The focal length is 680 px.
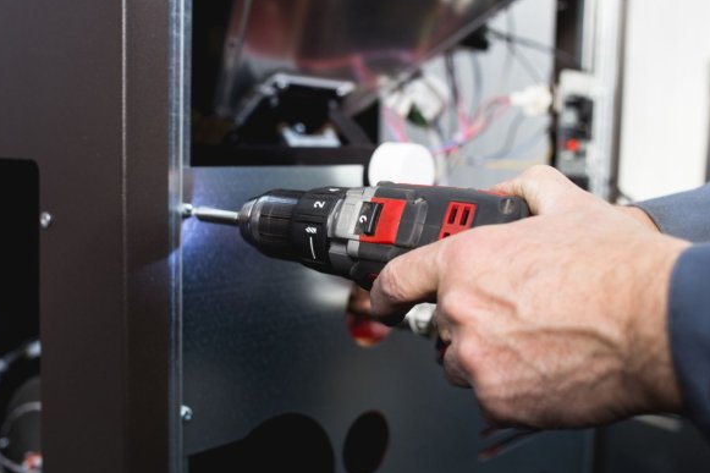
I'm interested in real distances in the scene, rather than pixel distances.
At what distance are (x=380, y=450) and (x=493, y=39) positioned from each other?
78 cm

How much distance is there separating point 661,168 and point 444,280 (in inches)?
39.1

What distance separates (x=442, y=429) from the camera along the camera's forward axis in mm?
743

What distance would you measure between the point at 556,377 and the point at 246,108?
0.71 m

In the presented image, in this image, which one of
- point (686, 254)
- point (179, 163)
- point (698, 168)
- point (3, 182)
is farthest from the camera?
point (698, 168)

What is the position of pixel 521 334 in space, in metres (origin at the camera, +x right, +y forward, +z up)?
(0.08, 0.35, -0.05)

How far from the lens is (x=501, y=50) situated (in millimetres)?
1261

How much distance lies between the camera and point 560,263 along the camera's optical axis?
13.5 inches

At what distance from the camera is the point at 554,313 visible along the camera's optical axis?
340 mm

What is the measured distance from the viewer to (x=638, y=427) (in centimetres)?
111

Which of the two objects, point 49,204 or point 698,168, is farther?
point 698,168

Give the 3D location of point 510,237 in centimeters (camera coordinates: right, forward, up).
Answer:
(8, 36, 0)

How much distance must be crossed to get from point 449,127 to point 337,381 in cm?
66

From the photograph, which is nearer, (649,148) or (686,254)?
(686,254)

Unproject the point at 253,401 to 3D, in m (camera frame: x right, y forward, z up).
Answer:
(-0.08, 0.56, -0.14)

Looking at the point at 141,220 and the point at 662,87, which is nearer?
the point at 141,220

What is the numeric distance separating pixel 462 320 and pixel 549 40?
1.06m

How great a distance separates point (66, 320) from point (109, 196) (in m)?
0.10

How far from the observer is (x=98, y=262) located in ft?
1.47

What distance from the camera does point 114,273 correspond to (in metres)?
0.44

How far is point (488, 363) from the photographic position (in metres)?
0.36

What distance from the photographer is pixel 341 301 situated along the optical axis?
2.07ft

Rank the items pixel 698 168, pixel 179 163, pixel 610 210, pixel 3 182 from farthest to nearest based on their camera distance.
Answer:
pixel 698 168, pixel 3 182, pixel 179 163, pixel 610 210
